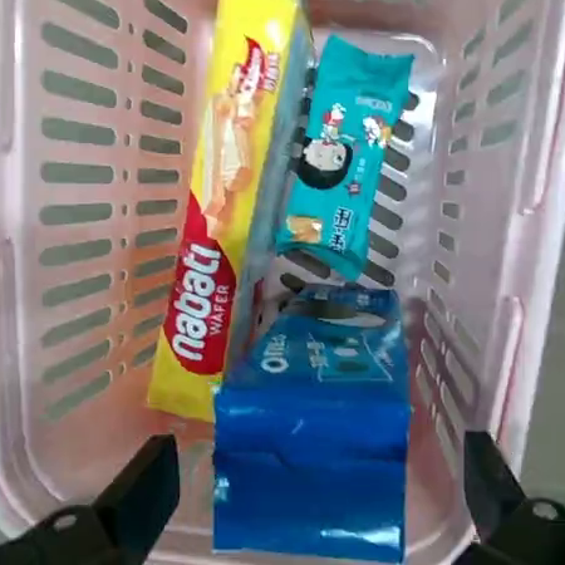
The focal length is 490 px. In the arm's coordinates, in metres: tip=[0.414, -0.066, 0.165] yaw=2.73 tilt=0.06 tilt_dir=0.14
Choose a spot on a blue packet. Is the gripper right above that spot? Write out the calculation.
Blue packet: at (310, 466)
Spot straight below the gripper: (325, 436)
Error right in the picture ≈ -0.002 m
Error up in the picture ≈ -0.002 m
Picture right, in the arm's axes = (cos(yaw), sin(yaw)) = (cos(2.73), sin(2.73)) = (-0.916, 0.400)
Picture up, in the arm's axes = (-sin(yaw), cos(yaw)) = (-0.400, -0.916)
Move = error right × picture right + error up × picture up = -0.002 × (-0.916, 0.400) + (-0.002) × (-0.400, -0.916) = (0.003, 0.001) m
New position = tip + move = (0.414, -0.066) + (0.003, 0.001) = (0.417, -0.065) m
Length of the move = √(0.003² + 0.001²) = 0.003 m
Lined up (within 0.02 m)? 0.003 < 0.02, so yes
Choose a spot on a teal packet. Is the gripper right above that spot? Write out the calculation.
Teal packet: at (343, 170)
Spot straight below the gripper: (325, 436)
Error right in the picture ≈ -0.002 m
Error up in the picture ≈ 0.090 m
Picture right, in the arm's axes = (cos(yaw), sin(yaw)) = (cos(2.73), sin(2.73)) = (-0.916, 0.400)
Picture up, in the arm's axes = (-sin(yaw), cos(yaw)) = (-0.400, -0.916)
Move = error right × picture right + error up × picture up = -0.002 × (-0.916, 0.400) + 0.090 × (-0.400, -0.916) = (-0.034, -0.083) m
New position = tip + move = (0.414, -0.066) + (-0.034, -0.083) = (0.380, -0.149) m
Length of the move = √((-0.034)² + (-0.083)²) = 0.090 m
Lined up (within 0.02 m)? 0.090 ≥ 0.02, so no
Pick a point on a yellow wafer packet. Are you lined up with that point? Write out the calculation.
Yellow wafer packet: at (230, 265)
Spot straight below the gripper: (325, 436)
Error right in the picture ≈ -0.048 m
Error up in the picture ≈ 0.046 m
Picture right, in the arm's axes = (cos(yaw), sin(yaw)) = (cos(2.73), sin(2.73)) = (-0.916, 0.400)
Picture up, in the arm's axes = (-sin(yaw), cos(yaw)) = (-0.400, -0.916)
Move = error right × picture right + error up × picture up = -0.048 × (-0.916, 0.400) + 0.046 × (-0.400, -0.916) = (0.026, -0.061) m
New position = tip + move = (0.414, -0.066) + (0.026, -0.061) = (0.440, -0.127) m
Length of the move = √(0.026² + (-0.061)²) = 0.066 m
Lined up (within 0.02 m)? 0.066 ≥ 0.02, so no
